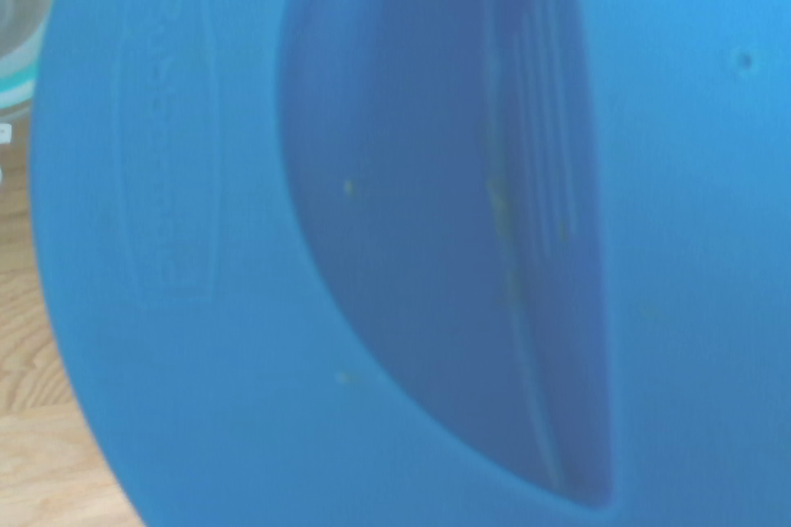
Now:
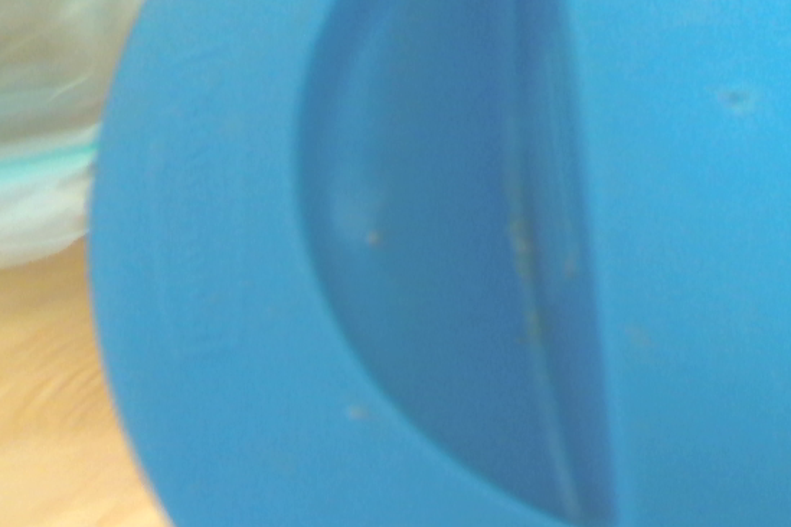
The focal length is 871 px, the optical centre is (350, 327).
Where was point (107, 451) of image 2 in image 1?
[51, 420]
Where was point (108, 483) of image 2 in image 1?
[53, 457]
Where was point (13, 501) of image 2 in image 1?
out of view
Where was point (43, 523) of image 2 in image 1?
out of view
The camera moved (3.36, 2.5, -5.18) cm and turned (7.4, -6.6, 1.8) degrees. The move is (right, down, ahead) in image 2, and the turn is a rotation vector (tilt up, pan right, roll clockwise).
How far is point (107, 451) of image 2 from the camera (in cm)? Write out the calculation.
In image 1: (51, 420)
Lens distortion: small
Corrected for the turn = (51, 420) rotated by (-7.4, 6.6, -1.8) degrees = (159, 539)
Parallax in y = 539 - 451 = 88 px
Pixels from centre = 539 - 327 = 212 px
Depth = (focal length * move down - pixels from centre * move ahead) / parallax = (871 * 2.5 - 212 * (-5.18)) / 88 = (2177.5 - (-1098.16)) / 88 = 3275.66 / 88 = 37.2 cm
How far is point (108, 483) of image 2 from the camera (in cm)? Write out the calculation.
In image 1: (53, 457)
Lens distortion: small
Corrected for the turn = (53, 457) rotated by (-7.4, 6.6, -1.8) degrees = (161, 577)
Parallax in y = 577 - 483 = 94 px
Pixels from centre = 577 - 327 = 250 px
Depth = (focal length * move down - pixels from centre * move ahead) / parallax = (871 * 2.5 - 250 * (-5.18)) / 94 = (2177.5 - (-1295)) / 94 = 3472.5 / 94 = 36.9 cm
